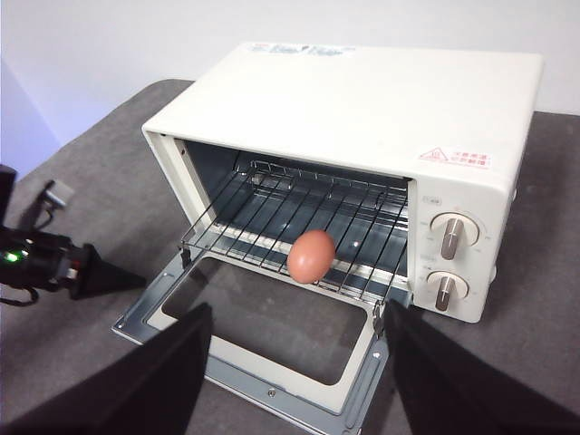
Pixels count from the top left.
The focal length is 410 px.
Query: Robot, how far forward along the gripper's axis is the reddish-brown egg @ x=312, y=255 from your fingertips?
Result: 26.0 cm.
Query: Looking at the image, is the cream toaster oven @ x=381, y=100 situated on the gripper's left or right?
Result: Right.
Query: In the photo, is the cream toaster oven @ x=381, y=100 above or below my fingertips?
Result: Above.
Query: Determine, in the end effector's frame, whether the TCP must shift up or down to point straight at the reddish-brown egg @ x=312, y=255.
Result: Down.
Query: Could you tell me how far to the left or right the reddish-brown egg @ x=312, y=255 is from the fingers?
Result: Right 1.5 cm.
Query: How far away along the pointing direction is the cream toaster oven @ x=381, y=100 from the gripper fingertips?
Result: 29.8 cm.
